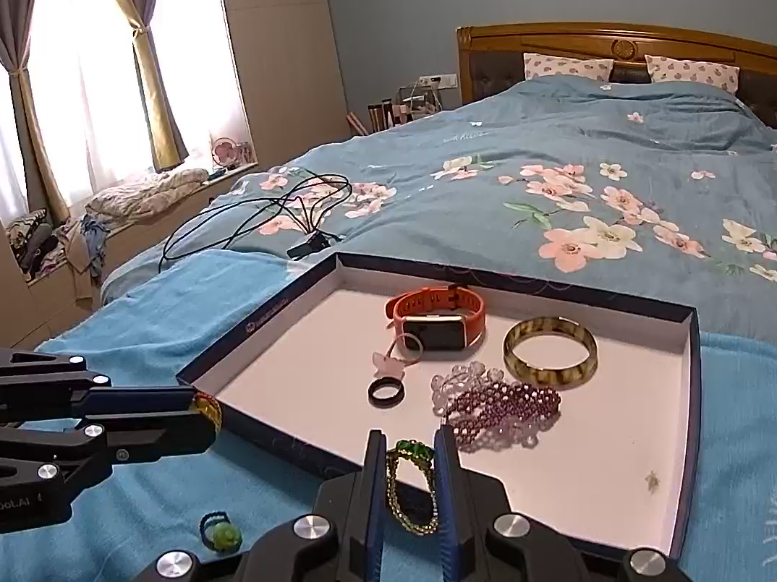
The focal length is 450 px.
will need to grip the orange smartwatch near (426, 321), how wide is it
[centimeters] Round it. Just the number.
6
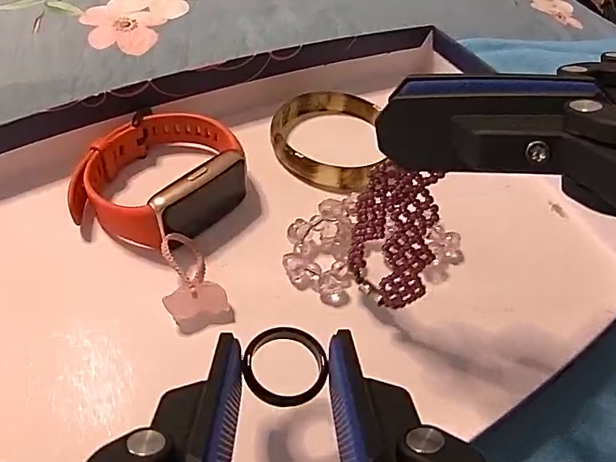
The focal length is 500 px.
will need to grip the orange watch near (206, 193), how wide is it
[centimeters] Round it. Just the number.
7
